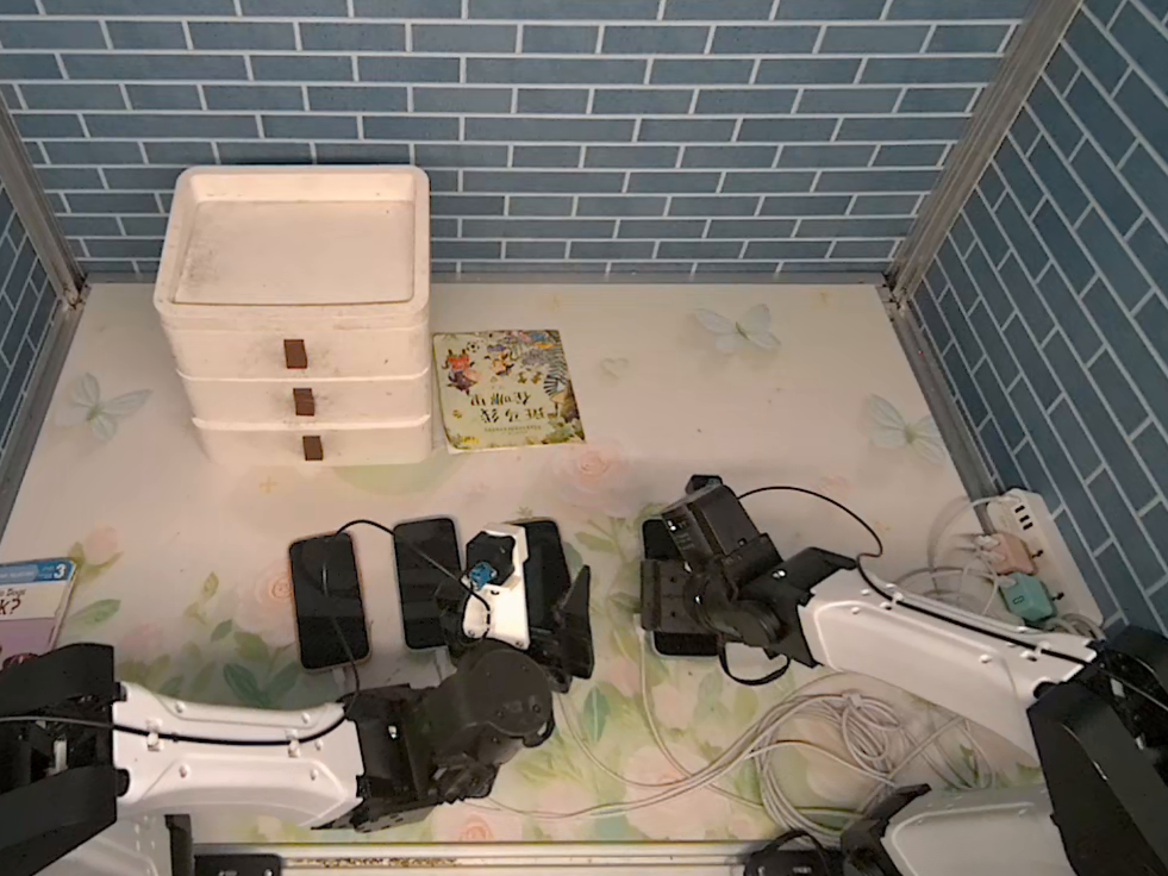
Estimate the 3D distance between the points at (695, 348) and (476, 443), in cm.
33.9
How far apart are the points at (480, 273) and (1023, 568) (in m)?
0.746
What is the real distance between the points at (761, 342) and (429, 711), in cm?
76.7
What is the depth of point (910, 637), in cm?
56.4
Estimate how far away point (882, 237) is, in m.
1.223
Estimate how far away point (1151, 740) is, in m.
0.488
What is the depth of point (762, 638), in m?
0.653
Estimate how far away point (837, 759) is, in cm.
81.4
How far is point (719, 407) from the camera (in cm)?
110.9
